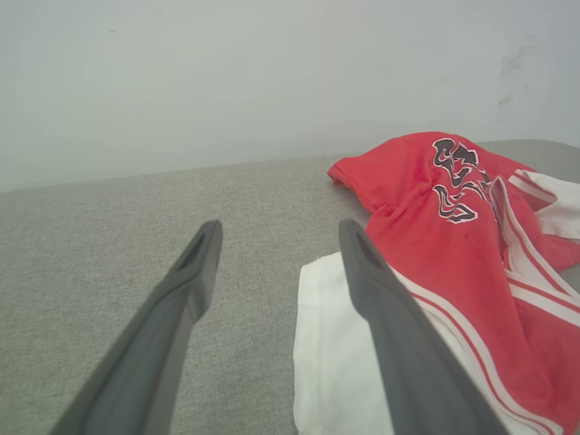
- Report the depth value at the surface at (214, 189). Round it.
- 35 centimeters
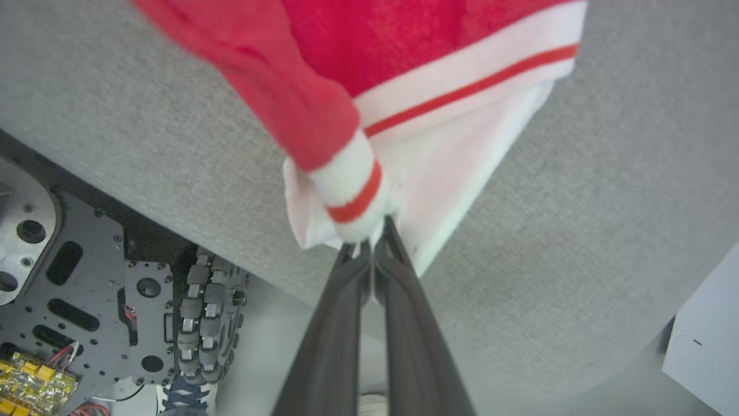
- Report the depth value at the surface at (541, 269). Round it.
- 15 centimeters
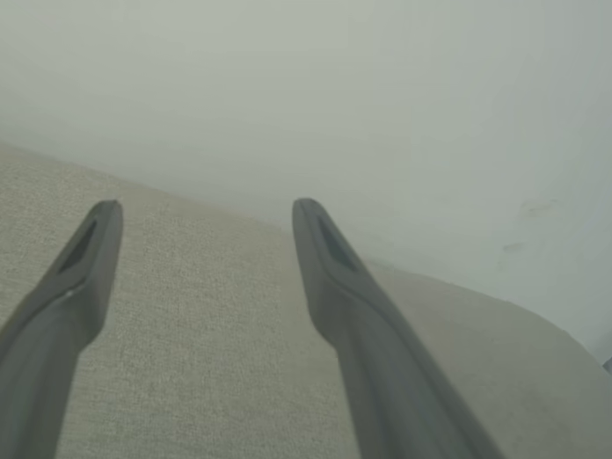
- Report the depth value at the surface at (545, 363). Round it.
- 57 centimeters
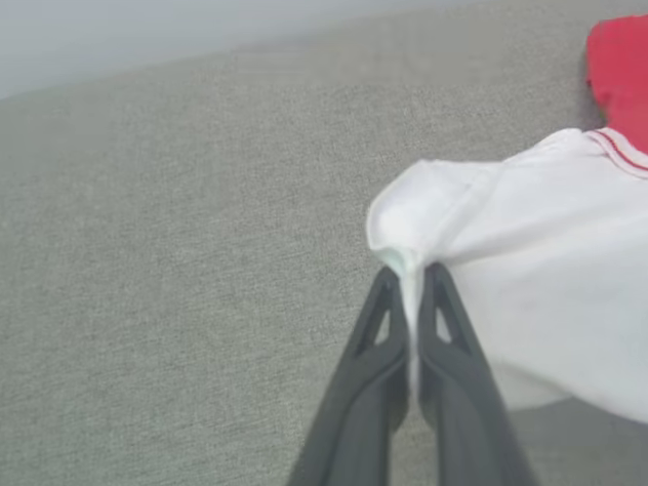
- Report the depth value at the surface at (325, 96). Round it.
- 34 centimeters
